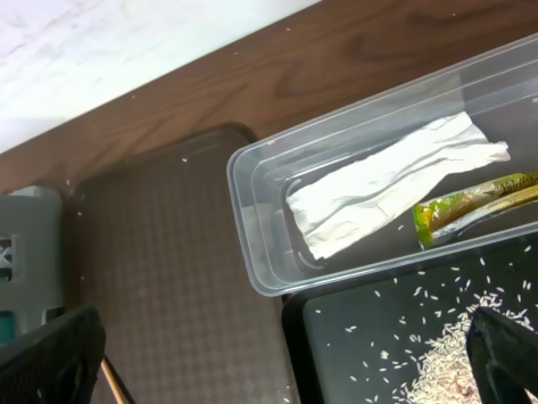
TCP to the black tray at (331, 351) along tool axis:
21 cm.
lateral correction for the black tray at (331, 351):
Right.
